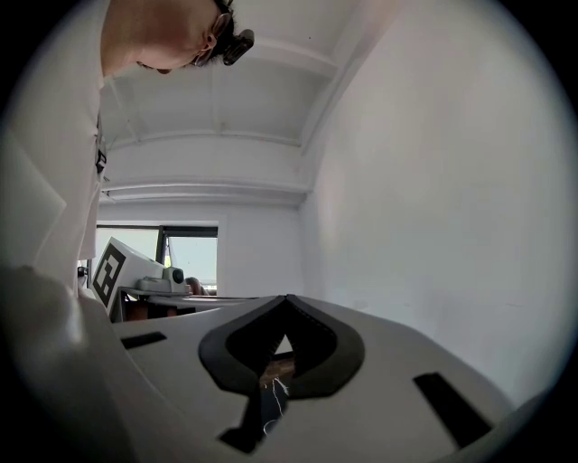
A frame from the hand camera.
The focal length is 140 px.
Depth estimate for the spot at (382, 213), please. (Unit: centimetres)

~65.2 cm.

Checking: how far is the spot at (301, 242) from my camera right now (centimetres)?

~181.3 cm.

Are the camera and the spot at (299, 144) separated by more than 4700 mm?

Nope.

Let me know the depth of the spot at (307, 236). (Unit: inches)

~64.0 in.

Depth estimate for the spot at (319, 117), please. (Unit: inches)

~55.5 in.

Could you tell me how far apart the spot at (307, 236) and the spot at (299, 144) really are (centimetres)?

~153.5 cm.

